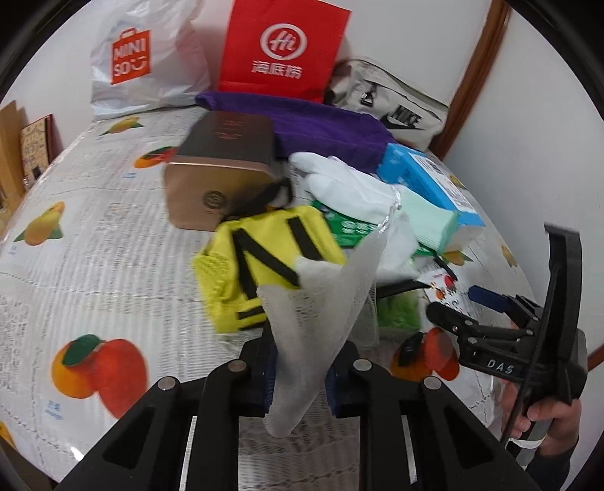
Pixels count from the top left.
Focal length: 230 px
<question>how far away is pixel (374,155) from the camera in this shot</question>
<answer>approximately 29.2 centimeters</answer>
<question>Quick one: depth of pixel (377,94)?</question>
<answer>approximately 40.1 centimeters</answer>
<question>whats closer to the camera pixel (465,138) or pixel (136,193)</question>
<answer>pixel (136,193)</answer>
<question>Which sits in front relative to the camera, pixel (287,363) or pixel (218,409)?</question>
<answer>pixel (218,409)</answer>
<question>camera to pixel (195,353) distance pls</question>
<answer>approximately 12.2 centimeters</answer>
